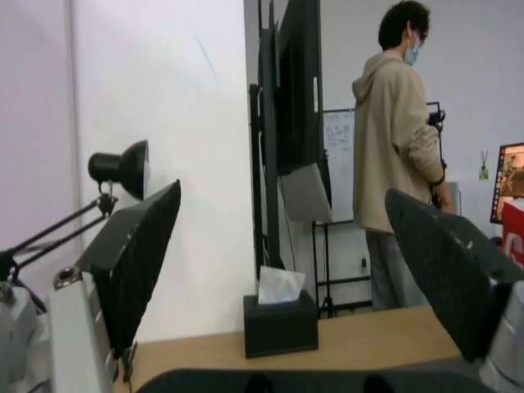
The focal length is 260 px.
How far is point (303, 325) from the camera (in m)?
0.71
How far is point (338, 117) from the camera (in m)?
2.95
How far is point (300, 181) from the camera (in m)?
1.99
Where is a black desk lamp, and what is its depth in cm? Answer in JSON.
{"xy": [128, 170], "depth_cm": 64.6}
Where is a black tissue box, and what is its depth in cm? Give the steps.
Location: (284, 328)
Opposite edges: (244, 327), (316, 320)
Apparent size = sqrt((316 - 244)^2 + (327 - 320)^2) = 72 px
True size: about 19.5 cm
Depth = focal length * true size / apparent size = 260 * 19.5 / 72 = 70.4 cm
